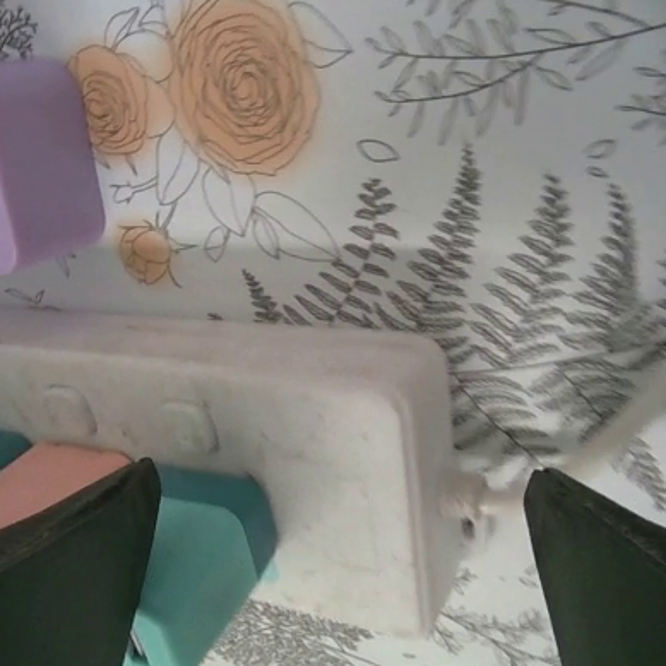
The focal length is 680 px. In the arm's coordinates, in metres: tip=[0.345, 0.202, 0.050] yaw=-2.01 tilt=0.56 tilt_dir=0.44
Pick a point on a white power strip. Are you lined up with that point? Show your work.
White power strip: at (334, 415)
Spot straight below the gripper: (345, 474)
Offset right in the picture: about -0.003 m
Offset up in the picture: about 0.015 m
Picture right, in the arm's axes = (cos(yaw), sin(yaw)) = (cos(-2.01), sin(-2.01)) = (-0.425, -0.905)
Picture up, in the arm's axes = (-sin(yaw), cos(yaw)) = (0.905, -0.425)
Move = offset right * picture right + offset up * picture up = -0.003 * (-0.425, -0.905) + 0.015 * (0.905, -0.425) = (0.015, -0.004) m
New position = tip + move = (0.345, 0.202) + (0.015, -0.004) = (0.360, 0.198) m
Distance to move = sqrt(0.015^2 + (-0.004)^2) = 0.016 m
Lined up (within 0.02 m)? 0.016 < 0.02, so yes
